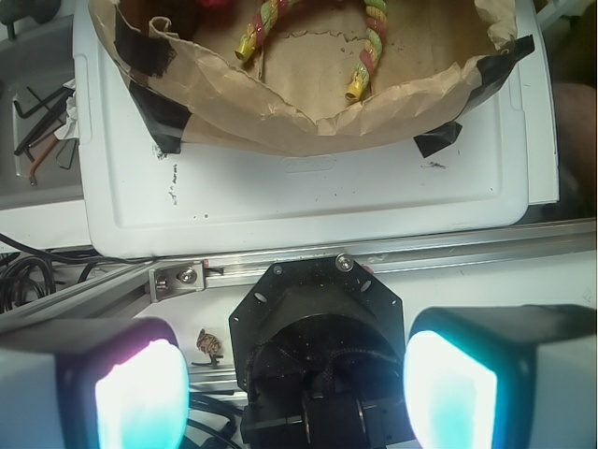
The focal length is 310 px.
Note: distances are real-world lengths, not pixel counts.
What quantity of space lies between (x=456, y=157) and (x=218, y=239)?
24.4 cm

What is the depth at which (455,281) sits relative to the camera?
304mm

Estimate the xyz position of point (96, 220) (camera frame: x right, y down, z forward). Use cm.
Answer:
(-18.8, -0.8, 30.2)

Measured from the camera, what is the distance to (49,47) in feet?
1.095

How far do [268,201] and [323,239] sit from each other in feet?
0.212

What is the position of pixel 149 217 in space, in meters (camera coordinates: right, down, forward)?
(-0.133, -0.011, 0.301)

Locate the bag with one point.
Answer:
[309, 118]

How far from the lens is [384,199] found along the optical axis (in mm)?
295

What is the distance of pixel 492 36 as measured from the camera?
164 millimetres

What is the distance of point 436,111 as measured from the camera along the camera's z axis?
0.177 meters

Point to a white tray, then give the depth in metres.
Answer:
(309, 196), 0.296 metres

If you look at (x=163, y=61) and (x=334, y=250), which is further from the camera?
(x=334, y=250)

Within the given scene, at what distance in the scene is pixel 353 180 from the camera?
0.966 feet

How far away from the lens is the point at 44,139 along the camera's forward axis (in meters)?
0.360

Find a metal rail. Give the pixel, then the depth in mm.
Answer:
[250, 266], 303 mm

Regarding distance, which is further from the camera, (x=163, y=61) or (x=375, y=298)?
(x=375, y=298)

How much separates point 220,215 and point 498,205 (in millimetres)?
271

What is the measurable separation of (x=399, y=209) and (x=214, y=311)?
0.214 metres

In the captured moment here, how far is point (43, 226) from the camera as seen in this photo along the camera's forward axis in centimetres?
31.2
